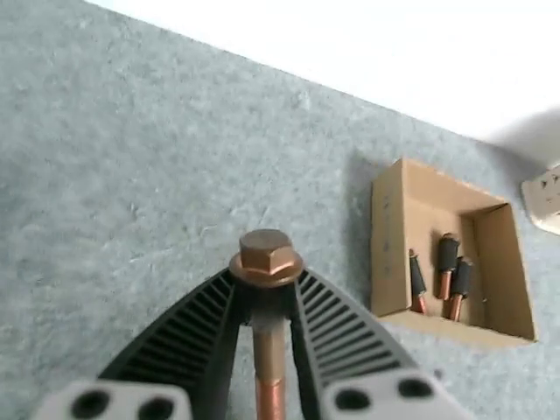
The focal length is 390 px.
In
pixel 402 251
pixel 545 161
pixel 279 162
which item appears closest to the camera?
pixel 402 251

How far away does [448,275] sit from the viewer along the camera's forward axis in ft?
1.33

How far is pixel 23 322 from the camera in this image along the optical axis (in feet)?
0.82

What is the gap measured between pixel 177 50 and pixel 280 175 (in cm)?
16.4

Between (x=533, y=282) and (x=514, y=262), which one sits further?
(x=533, y=282)

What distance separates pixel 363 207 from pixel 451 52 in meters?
0.19

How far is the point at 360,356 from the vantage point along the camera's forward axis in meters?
0.09

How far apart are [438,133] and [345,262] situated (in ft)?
0.84

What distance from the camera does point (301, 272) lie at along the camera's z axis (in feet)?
0.39

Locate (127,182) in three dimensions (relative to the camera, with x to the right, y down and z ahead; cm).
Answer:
(-12.4, -2.2, 31.9)

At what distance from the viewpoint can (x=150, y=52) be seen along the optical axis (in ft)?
1.26

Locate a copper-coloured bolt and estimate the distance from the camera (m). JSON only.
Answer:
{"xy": [267, 259], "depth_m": 0.114}

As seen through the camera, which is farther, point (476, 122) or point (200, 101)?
point (476, 122)

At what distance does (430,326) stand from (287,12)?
12.77 inches

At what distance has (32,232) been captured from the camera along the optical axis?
0.904 feet

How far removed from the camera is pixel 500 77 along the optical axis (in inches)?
17.72

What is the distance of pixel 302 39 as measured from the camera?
0.41m

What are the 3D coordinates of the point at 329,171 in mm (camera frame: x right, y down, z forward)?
(51, -40, 415)
